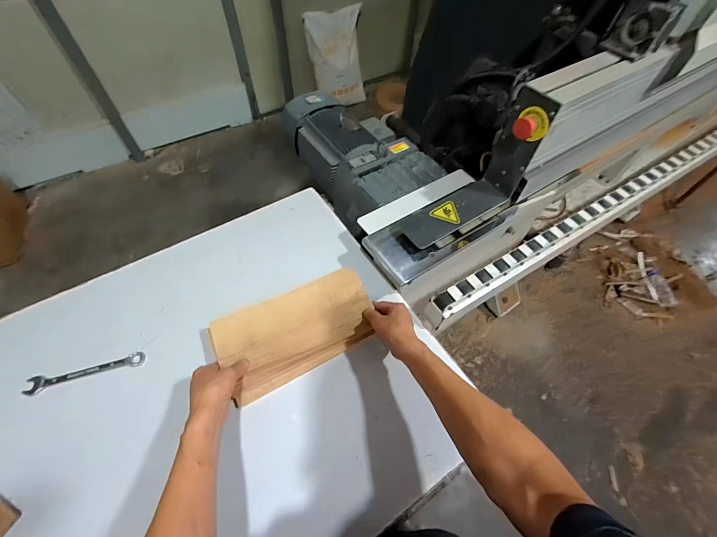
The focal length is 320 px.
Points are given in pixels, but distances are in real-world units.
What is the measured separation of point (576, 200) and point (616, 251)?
1120mm

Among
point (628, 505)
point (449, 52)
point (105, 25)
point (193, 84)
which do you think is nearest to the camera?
point (449, 52)

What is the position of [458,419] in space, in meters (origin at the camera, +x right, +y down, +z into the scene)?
(0.129, 0.194, 0.418)

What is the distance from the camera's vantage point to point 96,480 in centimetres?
52.0

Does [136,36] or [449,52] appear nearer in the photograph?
[449,52]

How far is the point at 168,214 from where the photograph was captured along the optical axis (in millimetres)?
2195

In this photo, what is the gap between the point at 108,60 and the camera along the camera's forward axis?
1.895m

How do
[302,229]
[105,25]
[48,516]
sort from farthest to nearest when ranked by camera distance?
1. [105,25]
2. [302,229]
3. [48,516]

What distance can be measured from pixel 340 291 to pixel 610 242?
226.4 centimetres

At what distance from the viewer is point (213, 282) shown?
0.710 metres

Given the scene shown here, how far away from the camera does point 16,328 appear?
0.642m

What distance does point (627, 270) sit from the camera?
6.667ft

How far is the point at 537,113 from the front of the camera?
58.8 centimetres

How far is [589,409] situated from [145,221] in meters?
2.693

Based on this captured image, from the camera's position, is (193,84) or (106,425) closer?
(106,425)

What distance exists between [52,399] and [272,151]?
224.1 cm

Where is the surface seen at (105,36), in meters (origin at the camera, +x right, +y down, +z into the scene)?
(-1.413, -1.294, 1.814)

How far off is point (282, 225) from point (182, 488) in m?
0.568

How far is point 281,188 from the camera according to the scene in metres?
2.405

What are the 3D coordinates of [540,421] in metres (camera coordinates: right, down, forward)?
(0.797, 0.671, 1.423)

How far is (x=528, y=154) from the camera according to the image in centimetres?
64.4

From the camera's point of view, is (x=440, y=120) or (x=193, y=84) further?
(x=193, y=84)

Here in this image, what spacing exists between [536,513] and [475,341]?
1.419 m
